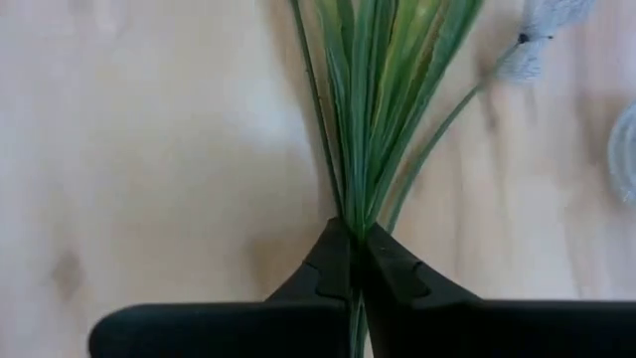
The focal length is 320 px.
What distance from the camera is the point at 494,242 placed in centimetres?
12.5

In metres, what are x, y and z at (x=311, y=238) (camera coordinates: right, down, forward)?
(-0.004, 0.020, 0.111)

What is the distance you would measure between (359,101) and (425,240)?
0.185 ft

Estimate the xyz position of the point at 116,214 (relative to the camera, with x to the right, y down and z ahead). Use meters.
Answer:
(-0.064, 0.010, 0.099)

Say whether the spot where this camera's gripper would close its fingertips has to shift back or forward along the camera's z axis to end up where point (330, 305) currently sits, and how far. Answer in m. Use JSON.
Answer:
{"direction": "back", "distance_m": 0.074}

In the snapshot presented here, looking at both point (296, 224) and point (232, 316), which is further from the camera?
point (296, 224)

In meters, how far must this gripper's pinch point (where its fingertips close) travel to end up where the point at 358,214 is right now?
0.008

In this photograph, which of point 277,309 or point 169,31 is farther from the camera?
point 169,31

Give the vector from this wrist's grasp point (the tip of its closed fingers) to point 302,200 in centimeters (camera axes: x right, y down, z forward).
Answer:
(-1.8, -1.2, 0.1)

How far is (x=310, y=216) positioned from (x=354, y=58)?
5.7 cm

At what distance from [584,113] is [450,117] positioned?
6.3 centimetres

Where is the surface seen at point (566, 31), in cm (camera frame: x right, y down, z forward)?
(10.3, -6.3, 13.3)

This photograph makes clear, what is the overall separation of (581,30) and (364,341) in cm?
15.5

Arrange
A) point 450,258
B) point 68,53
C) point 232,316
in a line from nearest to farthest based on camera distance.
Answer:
1. point 232,316
2. point 68,53
3. point 450,258

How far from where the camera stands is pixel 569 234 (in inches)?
5.19

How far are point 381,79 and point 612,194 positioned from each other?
11.3cm

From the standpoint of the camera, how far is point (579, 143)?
133 millimetres

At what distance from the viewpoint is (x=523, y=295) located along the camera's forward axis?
0.416ft

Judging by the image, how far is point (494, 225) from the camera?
12.5 cm

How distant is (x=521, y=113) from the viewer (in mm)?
128

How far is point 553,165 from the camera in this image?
0.131 m

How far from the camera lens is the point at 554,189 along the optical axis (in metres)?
0.131

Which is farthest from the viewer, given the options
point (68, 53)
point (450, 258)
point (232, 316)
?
point (450, 258)

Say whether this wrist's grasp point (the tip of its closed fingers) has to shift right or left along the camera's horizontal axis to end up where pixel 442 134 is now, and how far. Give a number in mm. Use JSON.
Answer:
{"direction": "right", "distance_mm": 35}

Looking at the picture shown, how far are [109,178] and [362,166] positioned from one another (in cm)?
8.1

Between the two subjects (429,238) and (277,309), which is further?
(429,238)

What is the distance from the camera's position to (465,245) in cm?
12.2
